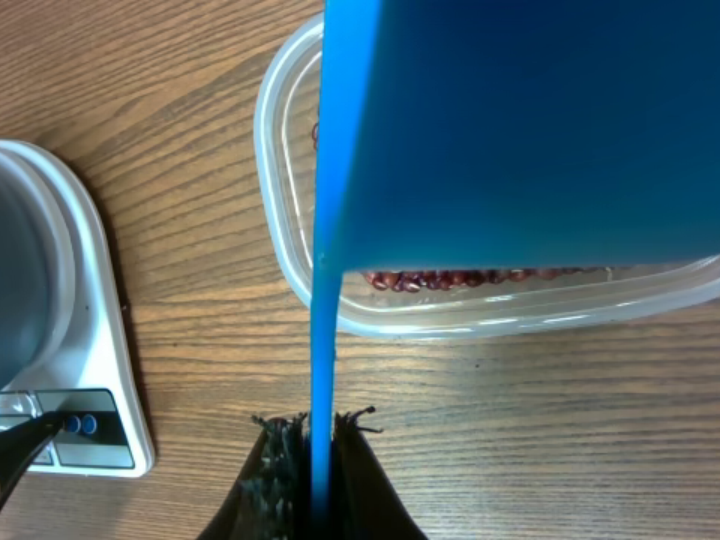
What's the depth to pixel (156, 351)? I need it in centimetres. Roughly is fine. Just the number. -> 29
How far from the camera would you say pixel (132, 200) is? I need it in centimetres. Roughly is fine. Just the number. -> 28
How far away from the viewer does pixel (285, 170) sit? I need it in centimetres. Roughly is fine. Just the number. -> 18
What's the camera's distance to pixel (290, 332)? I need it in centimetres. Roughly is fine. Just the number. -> 26
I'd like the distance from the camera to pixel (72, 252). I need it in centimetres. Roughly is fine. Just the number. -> 27
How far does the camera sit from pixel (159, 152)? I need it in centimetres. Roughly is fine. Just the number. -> 27
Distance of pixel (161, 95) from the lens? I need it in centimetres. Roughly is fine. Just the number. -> 27
